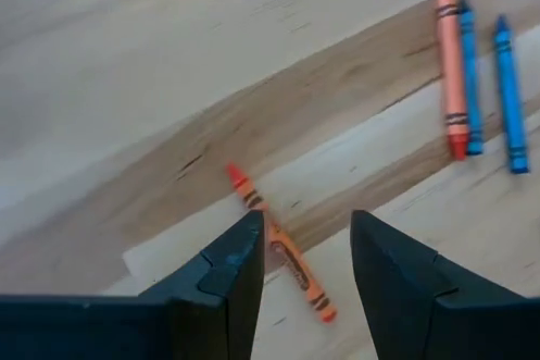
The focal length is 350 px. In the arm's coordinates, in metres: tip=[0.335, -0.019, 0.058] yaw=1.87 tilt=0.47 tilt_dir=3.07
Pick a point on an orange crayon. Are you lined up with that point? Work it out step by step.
Orange crayon: at (279, 245)
Spot straight below the gripper: (275, 217)
Gap right in the image ~ 0.003 m
Gap up in the image ~ -0.014 m
Image right, in the arm's axes = (cos(yaw), sin(yaw)) = (cos(1.87), sin(1.87)) = (-0.295, 0.956)
Image up, in the arm's axes = (-sin(yaw), cos(yaw)) = (-0.956, -0.295)
Move = gap right * image right + gap up * image up = 0.003 * (-0.295, 0.956) + (-0.014) * (-0.956, -0.295) = (0.012, 0.007) m
Target = tip + move = (0.335, -0.019) + (0.012, 0.007) = (0.347, -0.012) m
Distance to move = sqrt(0.012**2 + 0.007**2) = 0.014 m
Lined up (within 0.02 m)? 0.014 < 0.02, so yes
